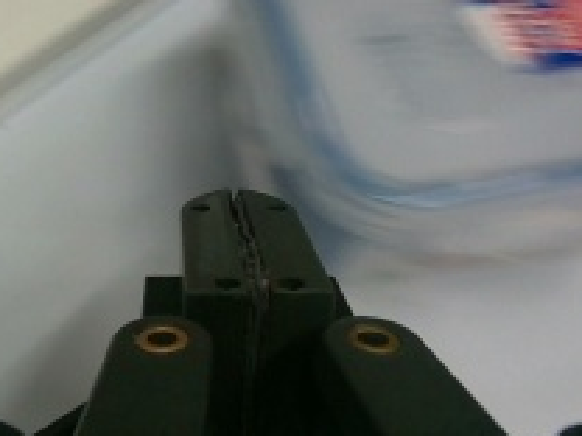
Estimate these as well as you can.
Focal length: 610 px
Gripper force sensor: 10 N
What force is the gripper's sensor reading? 10 N
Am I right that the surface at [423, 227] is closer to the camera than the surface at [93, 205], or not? yep
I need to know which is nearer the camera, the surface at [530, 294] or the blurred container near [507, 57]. the blurred container near [507, 57]
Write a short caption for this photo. A robot gripper beside a blurry plastic container.
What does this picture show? A closed dark gripper points toward a blurry, clear plastic container with blue edging on a pale surface.
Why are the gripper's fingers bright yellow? They aren't yellow; the gripper's fingers are black or very dark.
